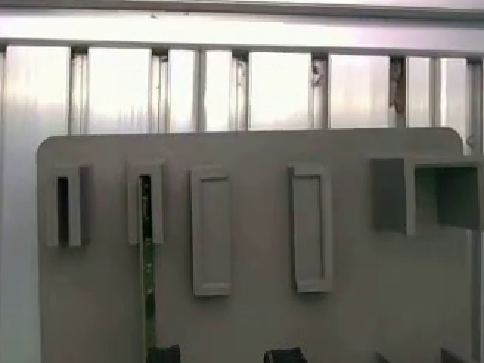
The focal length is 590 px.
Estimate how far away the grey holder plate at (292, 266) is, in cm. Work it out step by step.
Physical size ~ 20.9 cm
Opposite edges: (42, 317), (473, 308)
Size in pixels = sqrt((473 - 42)**2 + (317 - 308)**2) = 431 px
Distance = focal length * physical size / size in pixels = 590 * 20.9 / 431 = 28.6 cm
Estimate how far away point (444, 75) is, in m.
0.294
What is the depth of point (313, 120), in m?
0.293
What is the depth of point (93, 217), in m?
0.277
